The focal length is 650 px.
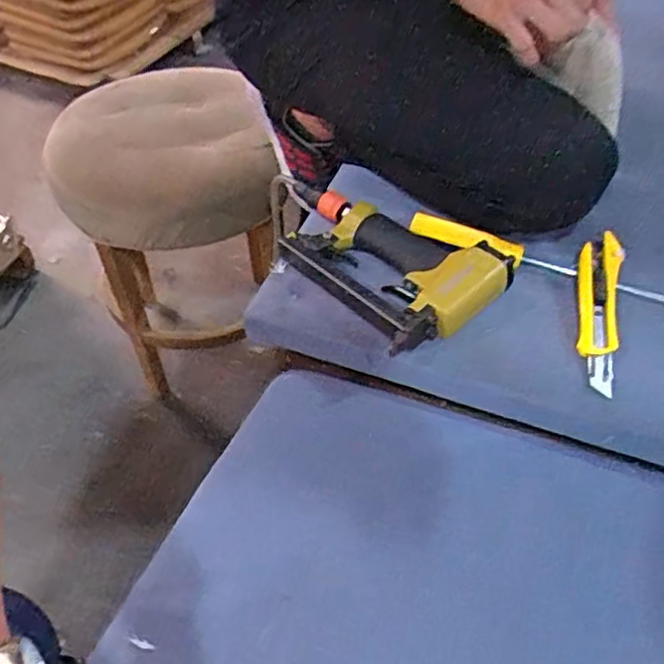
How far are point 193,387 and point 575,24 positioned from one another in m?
1.235

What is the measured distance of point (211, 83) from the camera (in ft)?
3.897

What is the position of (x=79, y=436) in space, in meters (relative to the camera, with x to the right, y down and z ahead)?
(-0.599, 0.248, 1.545)

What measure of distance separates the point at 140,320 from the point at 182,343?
0.376ft

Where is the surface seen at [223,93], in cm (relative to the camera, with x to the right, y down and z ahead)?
(-19.0, -41.5, 113.9)

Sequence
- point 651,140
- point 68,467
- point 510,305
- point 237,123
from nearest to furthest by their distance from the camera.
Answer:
point 510,305
point 651,140
point 237,123
point 68,467

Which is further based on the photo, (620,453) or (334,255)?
(334,255)

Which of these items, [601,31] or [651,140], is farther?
[651,140]

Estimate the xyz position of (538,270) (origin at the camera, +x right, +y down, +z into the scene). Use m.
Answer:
(0.198, -0.059, 0.628)

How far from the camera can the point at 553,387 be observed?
0.563 metres

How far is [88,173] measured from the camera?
1.153 meters

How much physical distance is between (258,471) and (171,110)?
0.845 meters

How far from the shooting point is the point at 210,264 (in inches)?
72.52

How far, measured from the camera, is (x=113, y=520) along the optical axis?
4.760ft

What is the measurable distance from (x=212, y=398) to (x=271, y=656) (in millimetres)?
1118

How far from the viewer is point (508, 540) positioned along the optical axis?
1.705 feet

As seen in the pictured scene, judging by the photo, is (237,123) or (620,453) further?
(237,123)

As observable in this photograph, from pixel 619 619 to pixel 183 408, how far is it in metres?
1.227

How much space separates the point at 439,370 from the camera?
0.591 meters

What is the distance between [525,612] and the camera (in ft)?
1.600

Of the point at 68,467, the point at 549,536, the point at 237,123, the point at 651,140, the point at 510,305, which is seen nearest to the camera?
the point at 549,536

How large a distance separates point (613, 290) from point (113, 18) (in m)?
2.394

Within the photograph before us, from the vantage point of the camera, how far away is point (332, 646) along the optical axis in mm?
477
